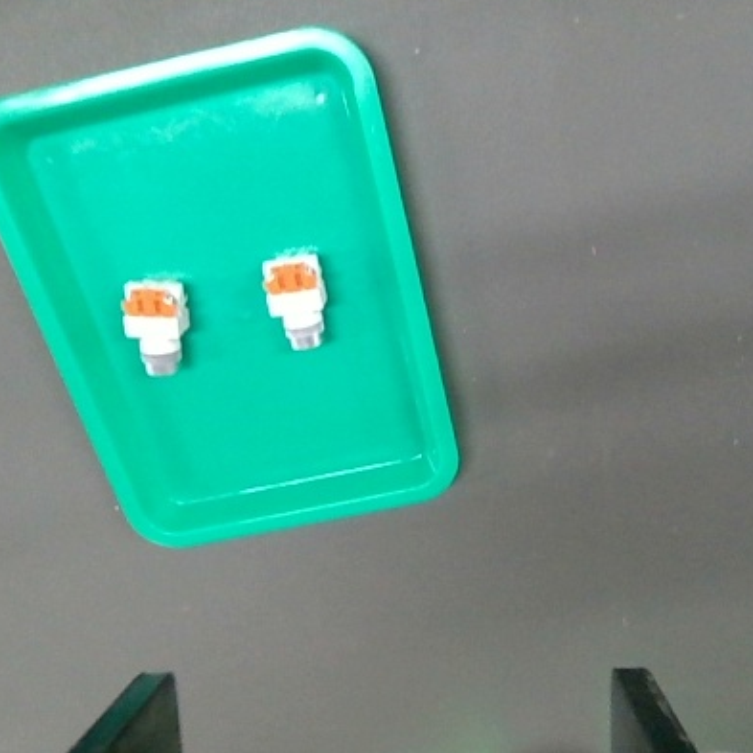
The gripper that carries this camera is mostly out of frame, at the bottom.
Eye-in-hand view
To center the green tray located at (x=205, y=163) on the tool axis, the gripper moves 15.0 centimeters left and 21.7 centimeters up.
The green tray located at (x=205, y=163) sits 43.9 centimeters from the gripper's fingertips.
